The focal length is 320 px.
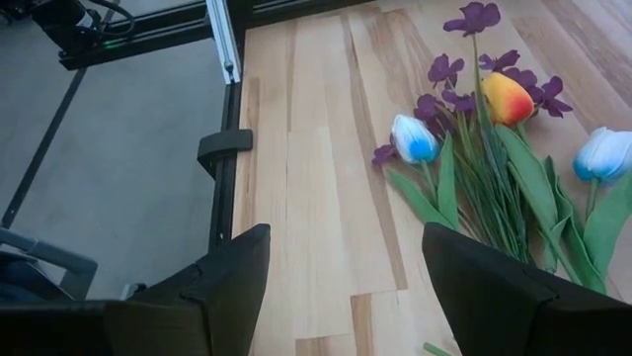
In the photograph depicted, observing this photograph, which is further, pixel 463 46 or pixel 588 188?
pixel 463 46

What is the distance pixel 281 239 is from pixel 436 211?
130 millimetres

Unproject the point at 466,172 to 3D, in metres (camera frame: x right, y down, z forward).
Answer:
(0.119, -0.005, 0.255)

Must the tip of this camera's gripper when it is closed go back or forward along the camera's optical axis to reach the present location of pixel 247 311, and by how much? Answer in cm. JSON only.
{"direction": "back", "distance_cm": 2.7}

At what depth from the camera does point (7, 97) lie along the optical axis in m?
2.070

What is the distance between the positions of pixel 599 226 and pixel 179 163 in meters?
1.510

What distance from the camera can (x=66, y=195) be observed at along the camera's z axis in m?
1.514

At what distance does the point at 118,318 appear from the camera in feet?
0.121

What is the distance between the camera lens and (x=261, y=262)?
0.301 ft

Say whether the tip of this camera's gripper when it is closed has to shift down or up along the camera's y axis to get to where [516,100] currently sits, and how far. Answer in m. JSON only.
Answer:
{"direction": "up", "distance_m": 0.079}

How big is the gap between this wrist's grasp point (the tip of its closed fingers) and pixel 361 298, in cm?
14.9

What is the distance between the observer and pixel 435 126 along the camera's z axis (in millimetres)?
279

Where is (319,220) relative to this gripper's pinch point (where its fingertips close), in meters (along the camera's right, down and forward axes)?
(-0.009, 0.017, 0.170)

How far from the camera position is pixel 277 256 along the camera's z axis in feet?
0.880

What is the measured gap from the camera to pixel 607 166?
0.228m

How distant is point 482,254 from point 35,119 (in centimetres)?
252.8

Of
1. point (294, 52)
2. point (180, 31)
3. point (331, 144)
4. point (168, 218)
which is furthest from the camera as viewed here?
point (168, 218)

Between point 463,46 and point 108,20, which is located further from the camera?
point 108,20

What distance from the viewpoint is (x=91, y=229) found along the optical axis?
54.26 inches

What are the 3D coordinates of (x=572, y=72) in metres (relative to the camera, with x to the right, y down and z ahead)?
(0.250, -0.104, 0.311)

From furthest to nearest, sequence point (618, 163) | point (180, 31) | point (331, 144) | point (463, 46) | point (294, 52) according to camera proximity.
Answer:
1. point (180, 31)
2. point (294, 52)
3. point (463, 46)
4. point (331, 144)
5. point (618, 163)

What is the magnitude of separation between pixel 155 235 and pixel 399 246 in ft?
4.190

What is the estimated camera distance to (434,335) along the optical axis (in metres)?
0.217

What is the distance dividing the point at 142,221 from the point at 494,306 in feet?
4.918

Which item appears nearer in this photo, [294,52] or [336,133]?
[336,133]

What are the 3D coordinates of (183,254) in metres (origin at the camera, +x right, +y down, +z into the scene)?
(-0.512, 0.288, 1.221)

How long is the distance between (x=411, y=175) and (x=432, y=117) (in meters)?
0.057
